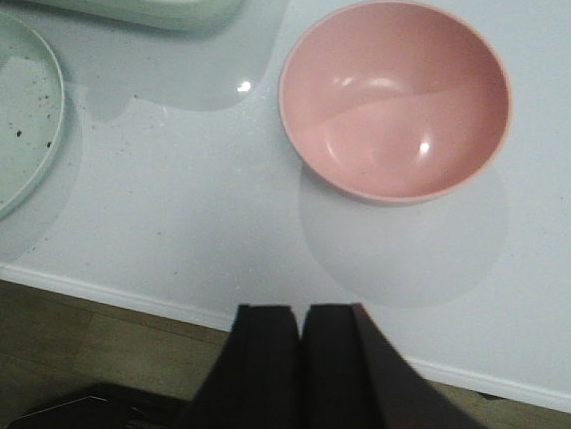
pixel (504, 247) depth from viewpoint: 31.5 cm.
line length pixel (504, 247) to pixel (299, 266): 13.1 cm.
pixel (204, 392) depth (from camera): 8.0 cm.
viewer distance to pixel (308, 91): 33.4 cm.
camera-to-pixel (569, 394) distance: 28.7 cm.
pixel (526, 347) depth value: 29.6 cm.
